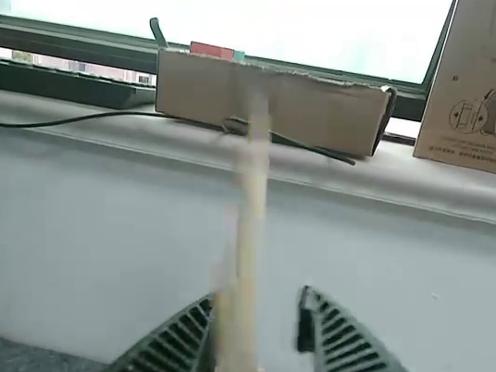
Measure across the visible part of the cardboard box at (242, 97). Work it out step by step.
Physical size ≈ 17.5 cm
Endpoints: (157, 82), (385, 124)
Size in the image = √((385 - 157)² + (124 - 82)²) = 232 px
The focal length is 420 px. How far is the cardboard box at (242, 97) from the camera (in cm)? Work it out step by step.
Distance from the camera = focal length × physical size / size in the image = 420 × 17.5 / 232 = 31.7 cm
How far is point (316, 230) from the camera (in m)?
0.369
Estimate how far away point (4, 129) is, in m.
0.383
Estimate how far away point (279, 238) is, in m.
0.378
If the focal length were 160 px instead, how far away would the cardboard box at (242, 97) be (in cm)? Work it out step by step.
Distance from the camera = focal length × physical size / size in the image = 160 × 17.5 / 232 = 12.1 cm
